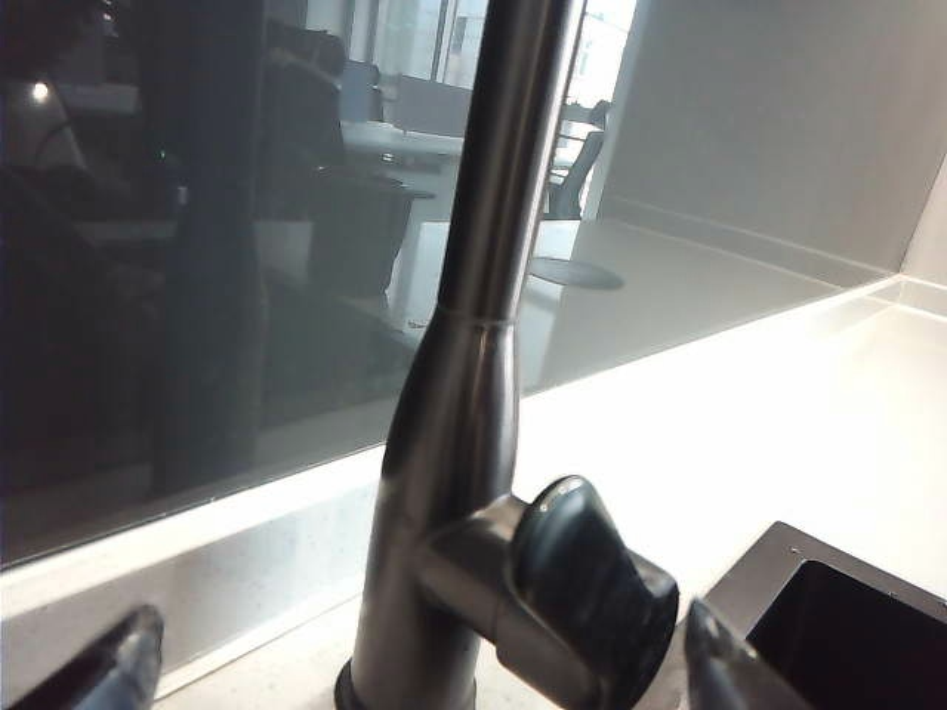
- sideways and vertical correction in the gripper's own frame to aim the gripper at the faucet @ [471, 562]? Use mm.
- 4 mm right; 60 mm down
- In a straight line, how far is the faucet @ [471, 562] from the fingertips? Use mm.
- roughly 92 mm
